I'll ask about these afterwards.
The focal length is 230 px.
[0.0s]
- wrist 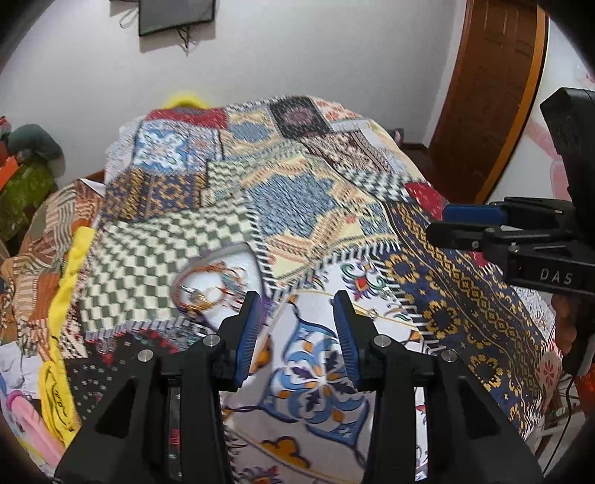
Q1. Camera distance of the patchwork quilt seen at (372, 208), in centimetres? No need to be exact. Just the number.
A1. 28

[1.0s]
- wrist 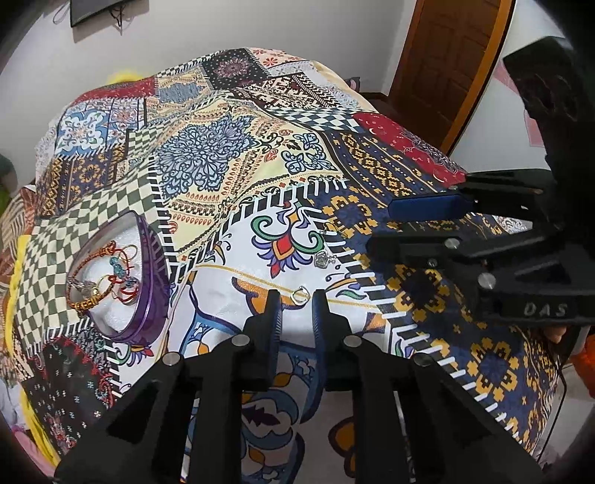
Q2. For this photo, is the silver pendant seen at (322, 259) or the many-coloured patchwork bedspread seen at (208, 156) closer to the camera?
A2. silver pendant

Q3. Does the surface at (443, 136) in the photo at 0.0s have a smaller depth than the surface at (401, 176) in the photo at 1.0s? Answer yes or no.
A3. No.

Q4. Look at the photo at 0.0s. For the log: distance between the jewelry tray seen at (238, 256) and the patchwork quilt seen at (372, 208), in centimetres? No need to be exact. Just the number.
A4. 17

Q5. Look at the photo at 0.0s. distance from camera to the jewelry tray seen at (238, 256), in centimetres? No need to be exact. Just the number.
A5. 23

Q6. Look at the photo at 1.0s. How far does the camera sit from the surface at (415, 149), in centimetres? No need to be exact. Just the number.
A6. 24

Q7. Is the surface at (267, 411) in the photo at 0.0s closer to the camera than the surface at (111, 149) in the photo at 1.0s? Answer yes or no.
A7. Yes.

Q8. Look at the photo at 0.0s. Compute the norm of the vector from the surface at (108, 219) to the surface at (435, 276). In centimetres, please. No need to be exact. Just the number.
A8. 53

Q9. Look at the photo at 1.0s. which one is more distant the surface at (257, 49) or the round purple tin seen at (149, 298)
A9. surface at (257, 49)

